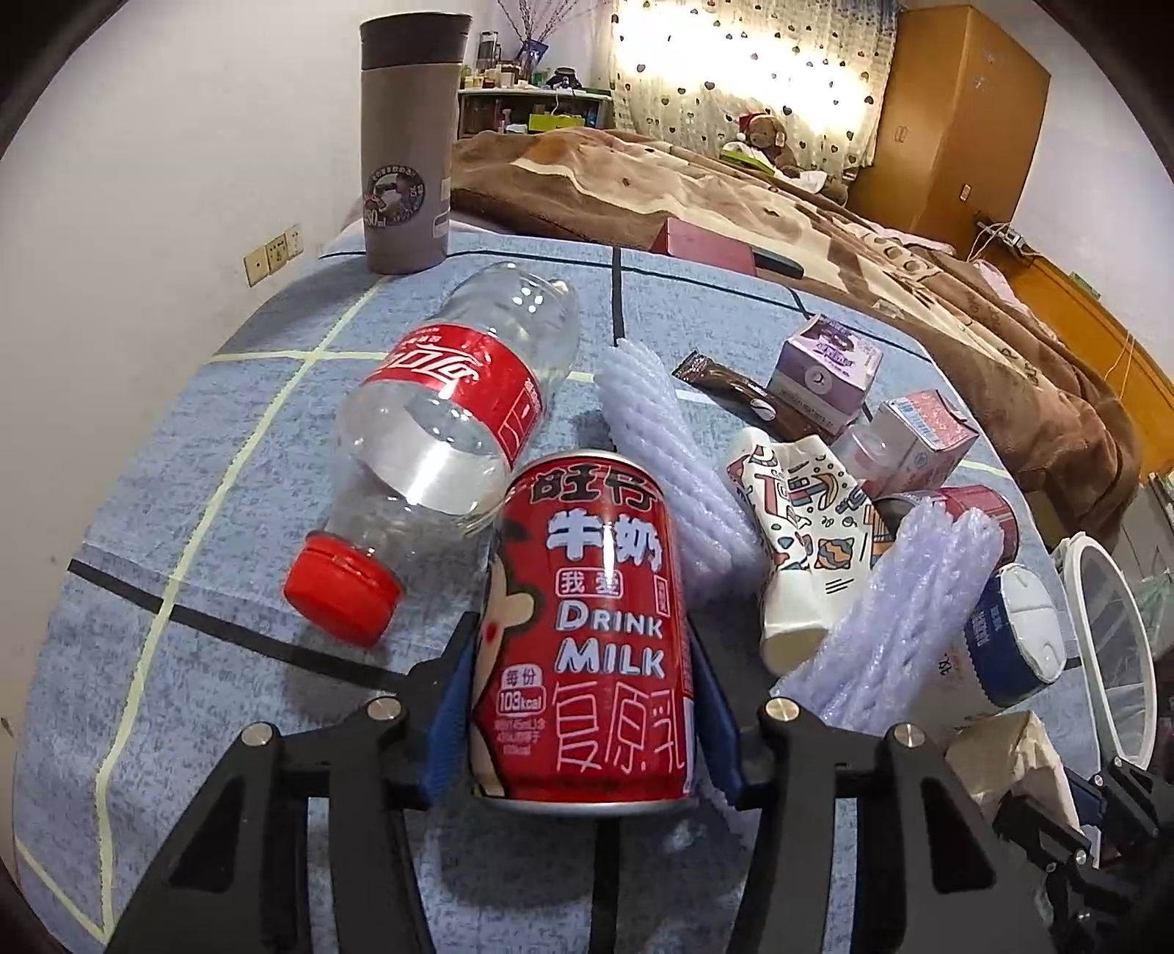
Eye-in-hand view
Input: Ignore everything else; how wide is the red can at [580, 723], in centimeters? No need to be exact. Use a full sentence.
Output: The physical width of the red can at [580, 723] comes out to 5 centimeters.
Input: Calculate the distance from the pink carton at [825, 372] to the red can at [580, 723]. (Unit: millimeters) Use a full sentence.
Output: In the real scene, the pink carton at [825, 372] and the red can at [580, 723] are separated by 206 millimeters, point to point.
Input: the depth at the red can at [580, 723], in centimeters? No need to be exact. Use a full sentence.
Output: Looking through the camera, the red can at [580, 723] is about 7 centimeters away.
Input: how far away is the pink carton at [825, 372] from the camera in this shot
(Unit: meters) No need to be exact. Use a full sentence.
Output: The distance from the camera to the pink carton at [825, 372] is 0.20 meters.
